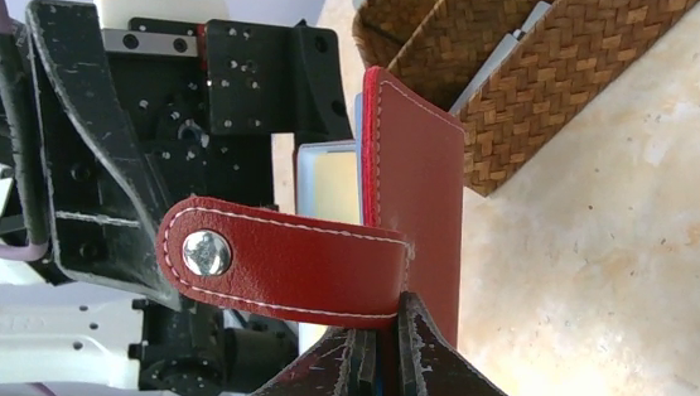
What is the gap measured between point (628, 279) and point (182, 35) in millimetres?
257

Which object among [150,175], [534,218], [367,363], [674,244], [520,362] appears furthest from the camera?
[534,218]

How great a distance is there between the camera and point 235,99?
0.788ft

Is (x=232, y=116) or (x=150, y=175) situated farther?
(x=232, y=116)

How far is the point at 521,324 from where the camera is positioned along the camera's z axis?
33.8 centimetres

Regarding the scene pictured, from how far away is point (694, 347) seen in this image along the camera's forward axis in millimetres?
249

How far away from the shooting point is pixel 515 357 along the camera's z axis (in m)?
0.336

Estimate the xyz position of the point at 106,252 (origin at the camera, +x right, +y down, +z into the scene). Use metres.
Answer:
(-0.092, 0.021, 0.216)

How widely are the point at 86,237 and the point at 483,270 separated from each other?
25.7 cm

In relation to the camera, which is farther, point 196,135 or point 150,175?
point 196,135

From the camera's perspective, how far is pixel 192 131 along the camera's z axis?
0.243 meters

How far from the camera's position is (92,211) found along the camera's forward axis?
0.701 feet

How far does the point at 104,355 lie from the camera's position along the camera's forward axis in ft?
1.475

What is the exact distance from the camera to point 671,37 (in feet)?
1.011

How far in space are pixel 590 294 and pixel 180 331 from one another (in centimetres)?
33.8

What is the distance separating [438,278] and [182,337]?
364 millimetres

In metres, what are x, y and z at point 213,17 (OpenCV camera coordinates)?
(-0.061, -0.081, 0.256)

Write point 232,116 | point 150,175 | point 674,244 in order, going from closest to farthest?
point 150,175 < point 232,116 < point 674,244

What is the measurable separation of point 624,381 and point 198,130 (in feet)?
0.811

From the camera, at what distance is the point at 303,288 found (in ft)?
0.355

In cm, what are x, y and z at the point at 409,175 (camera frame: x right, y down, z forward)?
(1.6, -0.6, 14.8)

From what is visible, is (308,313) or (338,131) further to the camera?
(338,131)

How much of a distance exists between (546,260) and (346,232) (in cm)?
26.1
